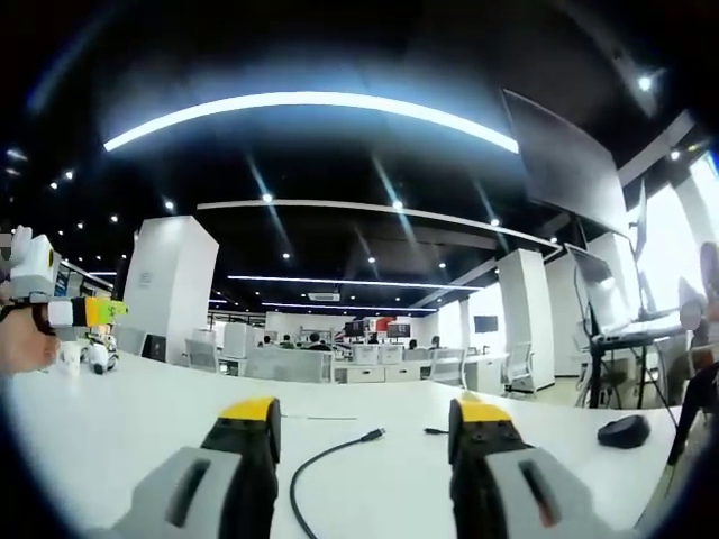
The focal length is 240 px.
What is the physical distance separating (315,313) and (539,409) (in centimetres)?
555.3

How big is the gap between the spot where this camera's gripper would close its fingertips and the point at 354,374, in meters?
2.405

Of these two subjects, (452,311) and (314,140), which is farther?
(452,311)

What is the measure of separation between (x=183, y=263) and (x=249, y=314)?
132.09 inches

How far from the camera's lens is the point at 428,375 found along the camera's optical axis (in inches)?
105.96

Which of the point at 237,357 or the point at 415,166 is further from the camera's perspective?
the point at 415,166

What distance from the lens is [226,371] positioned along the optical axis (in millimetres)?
2386

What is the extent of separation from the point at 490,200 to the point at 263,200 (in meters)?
3.077

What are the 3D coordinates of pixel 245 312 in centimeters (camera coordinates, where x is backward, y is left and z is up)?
(-562.6, 304.0, -66.1)

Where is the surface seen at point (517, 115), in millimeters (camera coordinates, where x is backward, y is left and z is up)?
(-383, -392, 437)

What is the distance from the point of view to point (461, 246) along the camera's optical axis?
14.070 feet

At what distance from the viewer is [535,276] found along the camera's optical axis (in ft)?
11.279

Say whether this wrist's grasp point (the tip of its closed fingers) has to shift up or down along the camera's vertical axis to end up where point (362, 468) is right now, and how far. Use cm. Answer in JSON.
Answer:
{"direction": "down", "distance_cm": 19.7}

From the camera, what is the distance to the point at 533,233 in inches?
135.93

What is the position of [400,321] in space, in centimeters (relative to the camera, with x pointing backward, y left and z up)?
(-569.9, -92.3, -83.9)

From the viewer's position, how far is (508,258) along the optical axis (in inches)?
151.16

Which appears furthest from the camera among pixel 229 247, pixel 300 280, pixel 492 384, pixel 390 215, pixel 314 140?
pixel 300 280

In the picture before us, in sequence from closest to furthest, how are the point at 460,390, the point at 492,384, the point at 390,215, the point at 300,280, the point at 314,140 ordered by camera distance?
the point at 460,390
the point at 314,140
the point at 492,384
the point at 390,215
the point at 300,280

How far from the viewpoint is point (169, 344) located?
211.4cm

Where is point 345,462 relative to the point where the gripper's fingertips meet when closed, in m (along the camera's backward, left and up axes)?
(-0.154, 0.037, -0.203)

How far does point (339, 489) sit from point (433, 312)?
232.34 inches

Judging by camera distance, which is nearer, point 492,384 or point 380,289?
point 492,384

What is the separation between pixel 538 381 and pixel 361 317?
4261 mm

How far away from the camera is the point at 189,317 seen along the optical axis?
8.687 feet

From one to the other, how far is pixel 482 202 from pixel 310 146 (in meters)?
2.458

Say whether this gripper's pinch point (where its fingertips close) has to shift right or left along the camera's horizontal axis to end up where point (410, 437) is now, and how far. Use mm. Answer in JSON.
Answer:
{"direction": "right", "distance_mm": 80}

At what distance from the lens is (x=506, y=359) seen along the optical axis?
2.737 metres
